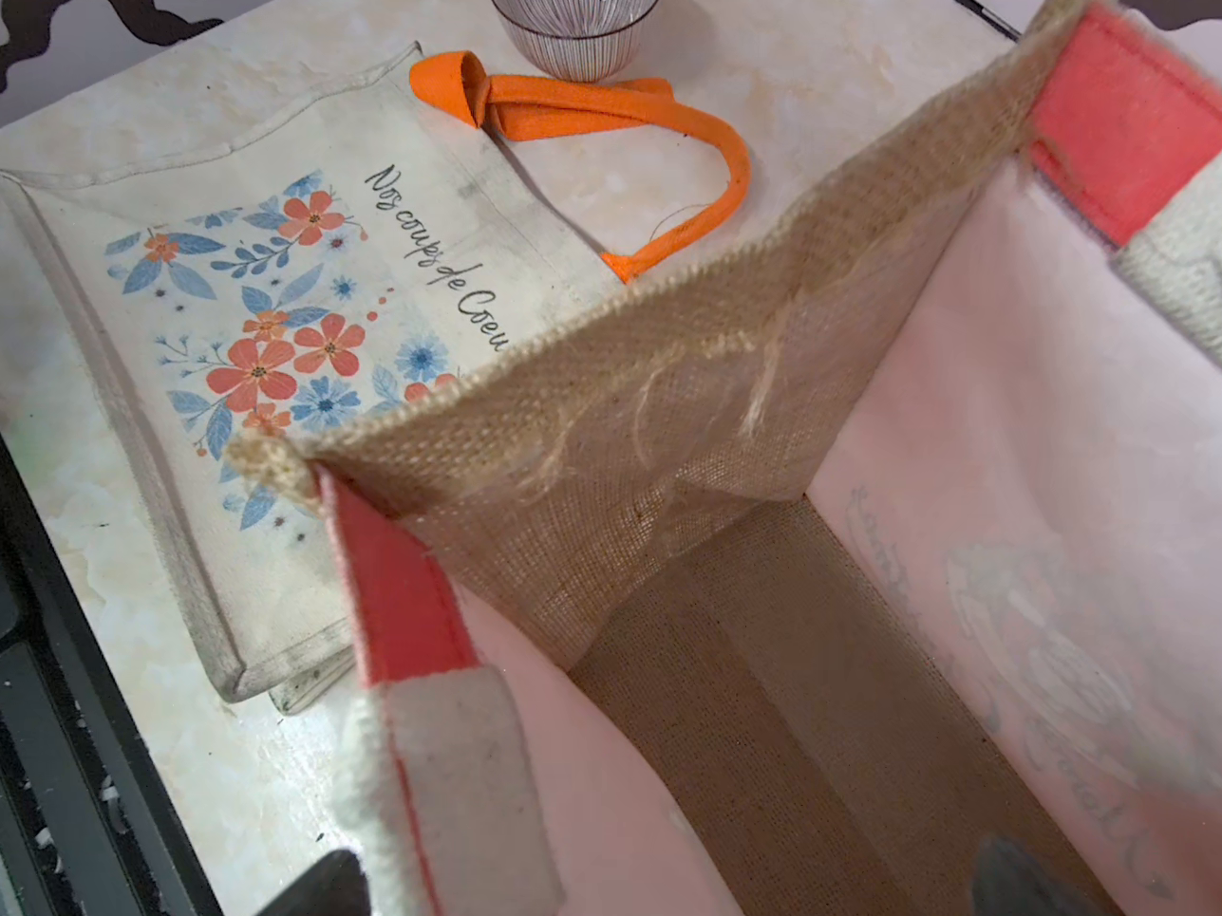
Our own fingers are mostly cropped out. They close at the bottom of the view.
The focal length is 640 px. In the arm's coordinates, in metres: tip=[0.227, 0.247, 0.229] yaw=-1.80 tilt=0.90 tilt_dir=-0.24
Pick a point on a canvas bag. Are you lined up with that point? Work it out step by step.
Canvas bag: pixel (798, 665)
Going straight down, the gripper lands at: (664, 854)
Error right in the image ≈ 0.066 m
Error up in the image ≈ 0.081 m
Image right, in the arm's axes = (cos(yaw), sin(yaw)) = (cos(-1.80), sin(-1.80)) = (-0.227, -0.974)
Image up, in the arm's axes = (-sin(yaw), cos(yaw)) = (0.974, -0.227)
Move = error right · image right + error up · image up = 0.066 · (-0.227, -0.974) + 0.081 · (0.974, -0.227) = (0.064, -0.083) m
Target = tip + move = (0.227, 0.247) + (0.064, -0.083) = (0.291, 0.164) m
Distance to move = √(0.064² + (-0.083)²) = 0.105 m
Lined up (within 0.02 m)? 0.105 ≥ 0.02, so no
